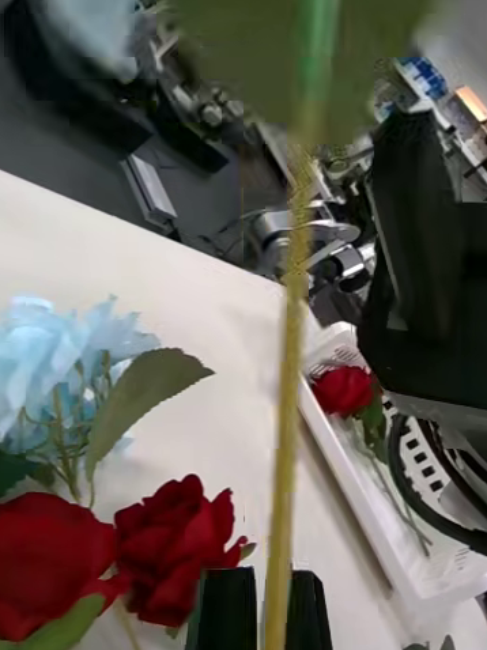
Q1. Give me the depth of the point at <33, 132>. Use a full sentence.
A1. The camera sees the point at <33, 132> at a depth of 224 cm.

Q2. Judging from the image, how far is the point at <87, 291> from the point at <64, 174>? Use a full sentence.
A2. distance from the point at <87, 291> to the point at <64, 174> is roughly 196 cm

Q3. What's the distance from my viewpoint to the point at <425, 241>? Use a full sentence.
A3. Relative to the camera, the point at <425, 241> sits at a depth of 14 cm.

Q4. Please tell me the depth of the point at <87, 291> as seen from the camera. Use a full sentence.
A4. From where the picture was taken, the point at <87, 291> is about 49 cm away.

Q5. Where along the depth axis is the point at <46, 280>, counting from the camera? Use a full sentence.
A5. The z-distance from the camera to the point at <46, 280> is 45 cm.

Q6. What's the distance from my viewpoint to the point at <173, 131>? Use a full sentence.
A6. The distance from the camera to the point at <173, 131> is 351 cm.

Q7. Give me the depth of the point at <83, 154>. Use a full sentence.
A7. In this image, the depth of the point at <83, 154> is roughly 251 cm.

